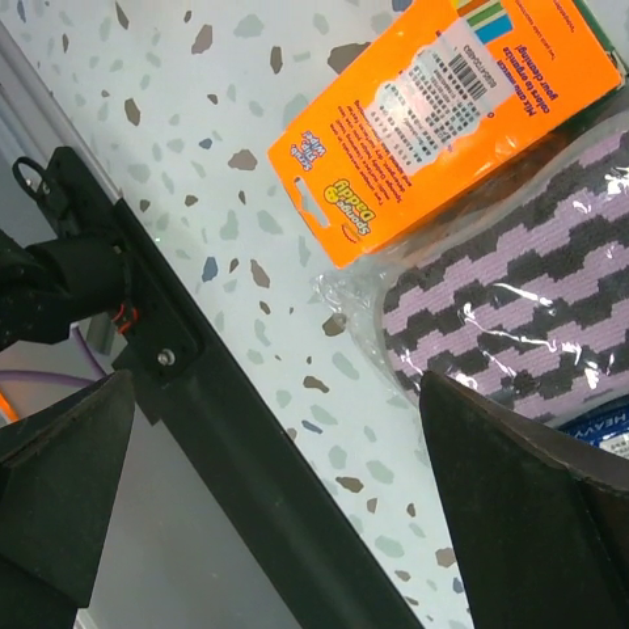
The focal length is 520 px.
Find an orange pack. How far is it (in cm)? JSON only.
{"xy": [442, 105], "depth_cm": 19.6}
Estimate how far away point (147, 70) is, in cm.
34.0
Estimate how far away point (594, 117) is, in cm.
18.0
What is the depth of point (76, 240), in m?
0.373
